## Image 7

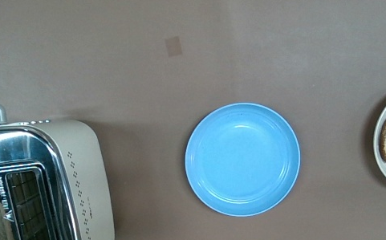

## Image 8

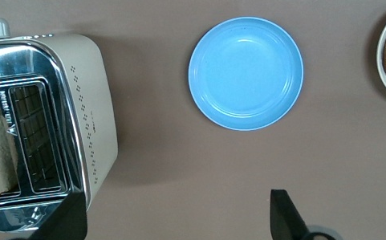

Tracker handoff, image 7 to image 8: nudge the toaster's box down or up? Up
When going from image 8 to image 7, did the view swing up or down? Up
